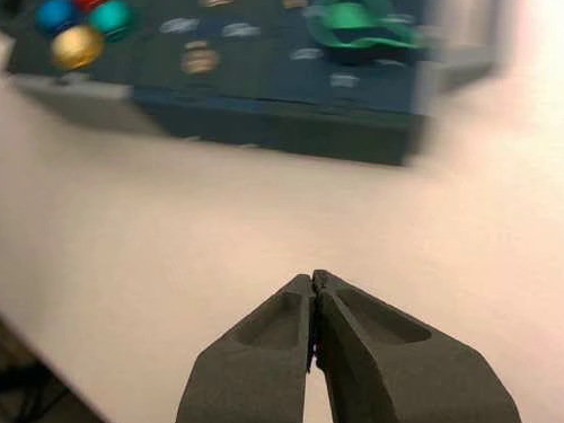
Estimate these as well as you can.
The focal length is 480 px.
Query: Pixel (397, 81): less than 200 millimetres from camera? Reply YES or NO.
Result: NO.
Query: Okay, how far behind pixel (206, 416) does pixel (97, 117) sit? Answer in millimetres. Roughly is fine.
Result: 323
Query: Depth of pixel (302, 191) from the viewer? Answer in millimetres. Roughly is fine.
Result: 385
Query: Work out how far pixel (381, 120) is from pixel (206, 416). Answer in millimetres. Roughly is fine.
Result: 253
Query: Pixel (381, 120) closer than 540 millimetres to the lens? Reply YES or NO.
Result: YES.
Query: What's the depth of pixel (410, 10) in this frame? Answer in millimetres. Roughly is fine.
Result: 308
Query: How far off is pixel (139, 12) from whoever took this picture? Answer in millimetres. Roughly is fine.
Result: 348
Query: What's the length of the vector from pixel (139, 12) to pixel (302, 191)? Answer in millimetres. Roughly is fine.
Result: 181
